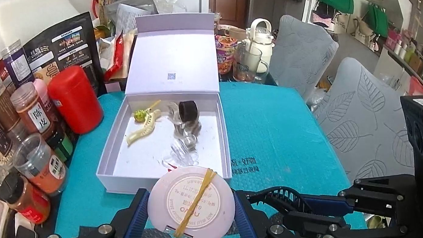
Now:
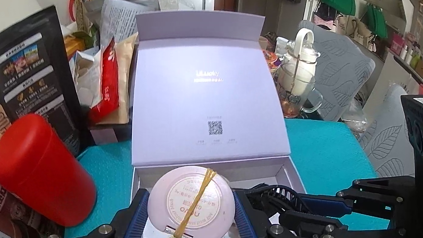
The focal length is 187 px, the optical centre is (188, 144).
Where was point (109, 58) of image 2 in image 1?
[119, 42]
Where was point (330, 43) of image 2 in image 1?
[305, 33]
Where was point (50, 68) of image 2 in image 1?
[86, 45]
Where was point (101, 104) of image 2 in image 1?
[113, 67]
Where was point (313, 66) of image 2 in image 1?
[268, 46]
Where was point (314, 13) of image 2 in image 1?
[313, 12]
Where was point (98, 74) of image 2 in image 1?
[112, 51]
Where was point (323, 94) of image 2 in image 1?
[295, 74]
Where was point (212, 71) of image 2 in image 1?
[176, 48]
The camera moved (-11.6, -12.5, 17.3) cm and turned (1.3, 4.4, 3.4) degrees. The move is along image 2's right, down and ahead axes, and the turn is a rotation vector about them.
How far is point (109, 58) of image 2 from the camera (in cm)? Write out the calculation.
Same point in image 1: (119, 42)
Lens distortion: too large to triangulate
Depth ≈ 27.7 cm
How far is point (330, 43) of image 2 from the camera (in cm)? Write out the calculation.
Same point in image 1: (305, 33)
Lens distortion: too large to triangulate
Depth ≈ 51.4 cm
